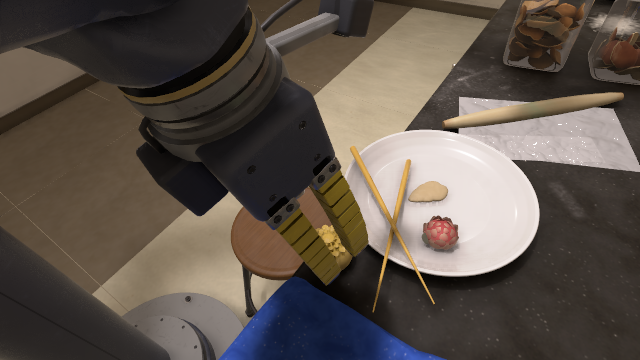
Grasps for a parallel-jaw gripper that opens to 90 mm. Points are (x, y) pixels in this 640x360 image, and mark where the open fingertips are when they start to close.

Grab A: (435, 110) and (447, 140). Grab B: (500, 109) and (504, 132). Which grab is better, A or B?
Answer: B

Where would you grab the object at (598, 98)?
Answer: [[504, 104], [523, 133]]

